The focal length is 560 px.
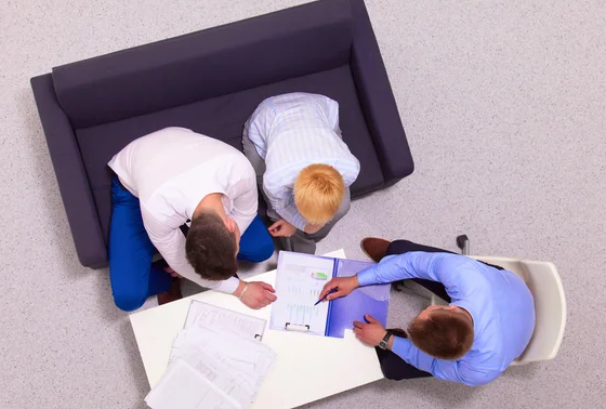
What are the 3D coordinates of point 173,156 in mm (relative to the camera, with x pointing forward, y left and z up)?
(2060, 477, 177)

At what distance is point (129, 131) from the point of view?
2560 millimetres

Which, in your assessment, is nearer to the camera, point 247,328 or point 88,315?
point 247,328

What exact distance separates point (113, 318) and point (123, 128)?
0.94 m

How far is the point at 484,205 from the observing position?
3005mm

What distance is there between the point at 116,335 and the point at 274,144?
1335mm

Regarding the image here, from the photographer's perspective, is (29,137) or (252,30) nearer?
(252,30)

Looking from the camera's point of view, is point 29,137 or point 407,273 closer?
point 407,273

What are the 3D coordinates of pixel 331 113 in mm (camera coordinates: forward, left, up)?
(2395, -124, 393)

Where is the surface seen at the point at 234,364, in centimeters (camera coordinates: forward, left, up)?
(213, 26, -61)

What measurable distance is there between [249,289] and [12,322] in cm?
135

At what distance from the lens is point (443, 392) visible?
9.30ft

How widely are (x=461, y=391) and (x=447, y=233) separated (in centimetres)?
82

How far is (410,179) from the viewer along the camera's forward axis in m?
3.00

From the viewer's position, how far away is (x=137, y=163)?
83.4 inches

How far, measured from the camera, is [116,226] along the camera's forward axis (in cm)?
238

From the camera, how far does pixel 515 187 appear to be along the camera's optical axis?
120 inches

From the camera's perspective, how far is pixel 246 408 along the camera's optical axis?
2118mm

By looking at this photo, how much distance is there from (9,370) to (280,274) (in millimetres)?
1502

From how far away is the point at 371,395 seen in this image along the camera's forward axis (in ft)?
9.14

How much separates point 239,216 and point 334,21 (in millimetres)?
922
